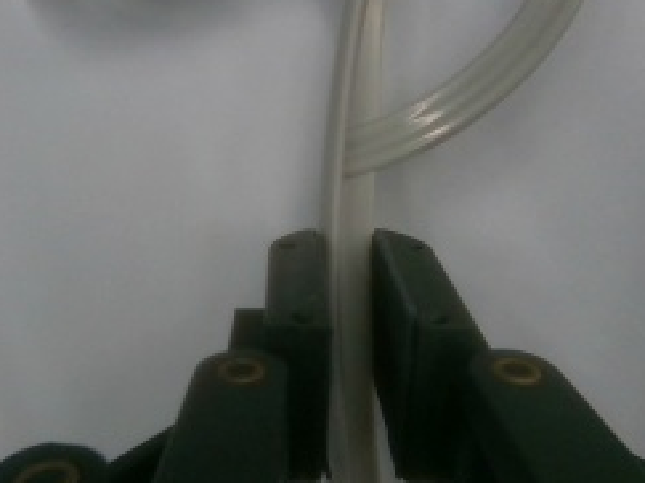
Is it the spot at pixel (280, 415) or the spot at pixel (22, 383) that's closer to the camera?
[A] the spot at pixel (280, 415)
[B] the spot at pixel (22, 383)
A
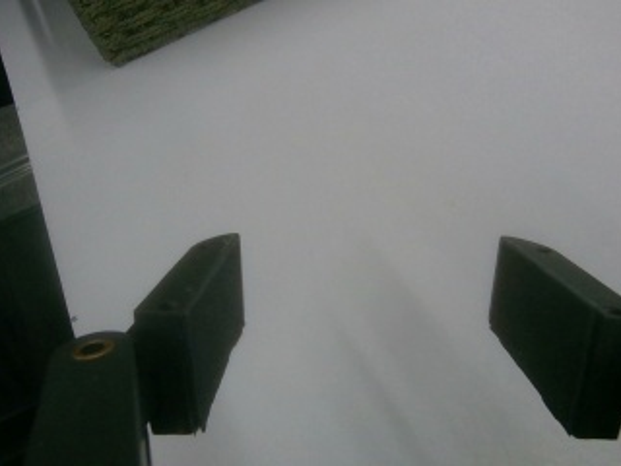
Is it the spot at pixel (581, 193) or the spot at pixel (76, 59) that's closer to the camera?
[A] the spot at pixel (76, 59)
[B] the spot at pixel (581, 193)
B
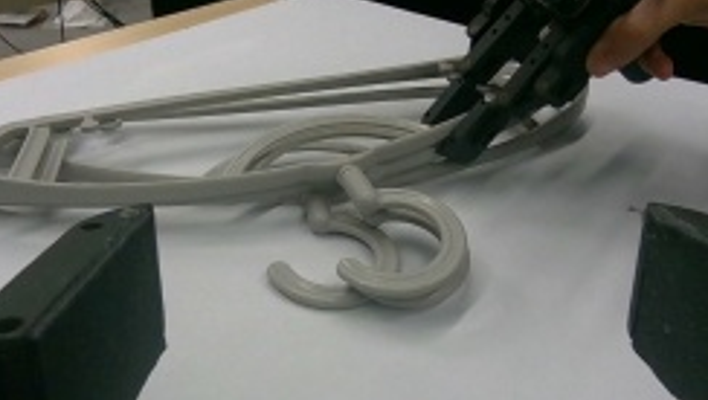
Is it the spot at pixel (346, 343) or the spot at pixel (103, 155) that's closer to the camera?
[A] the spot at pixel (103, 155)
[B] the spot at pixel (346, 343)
B
